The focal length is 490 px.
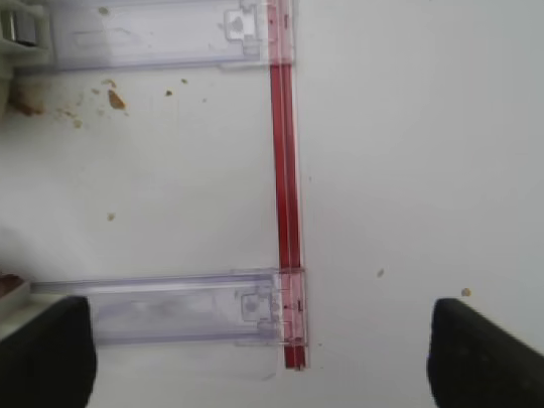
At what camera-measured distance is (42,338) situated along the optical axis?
0.10 meters

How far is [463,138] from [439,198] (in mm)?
30

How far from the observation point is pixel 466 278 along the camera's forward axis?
242 millimetres

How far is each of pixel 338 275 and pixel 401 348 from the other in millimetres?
48

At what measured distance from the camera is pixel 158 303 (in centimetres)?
24.7

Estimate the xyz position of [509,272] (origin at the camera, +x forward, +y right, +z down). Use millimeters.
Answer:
(242, 115, 33)

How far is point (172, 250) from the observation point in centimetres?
24.4

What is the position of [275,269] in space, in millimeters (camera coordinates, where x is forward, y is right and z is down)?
(244, 2, 32)

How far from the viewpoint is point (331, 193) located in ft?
0.79

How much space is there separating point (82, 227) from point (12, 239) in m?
0.04

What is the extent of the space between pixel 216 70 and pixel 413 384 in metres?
0.18

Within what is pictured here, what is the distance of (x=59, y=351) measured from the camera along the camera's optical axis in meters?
0.10

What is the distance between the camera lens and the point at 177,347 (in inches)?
9.81

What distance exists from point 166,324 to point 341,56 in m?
0.16

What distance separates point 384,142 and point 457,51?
0.05m

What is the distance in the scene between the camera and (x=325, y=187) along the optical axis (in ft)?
0.78

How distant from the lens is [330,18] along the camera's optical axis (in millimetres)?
231

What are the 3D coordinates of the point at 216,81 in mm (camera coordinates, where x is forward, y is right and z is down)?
(235, -27, -59)
